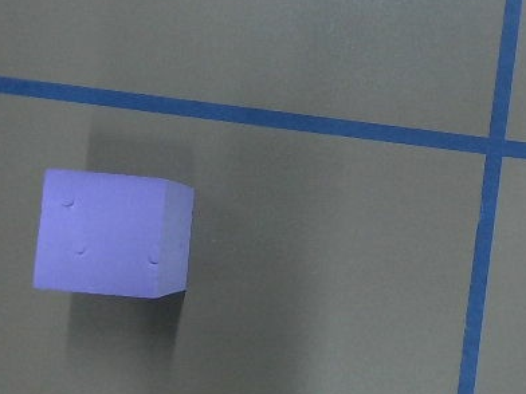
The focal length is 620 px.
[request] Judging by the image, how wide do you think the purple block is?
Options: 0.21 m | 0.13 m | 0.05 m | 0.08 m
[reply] 0.08 m
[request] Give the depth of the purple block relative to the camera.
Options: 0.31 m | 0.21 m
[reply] 0.31 m
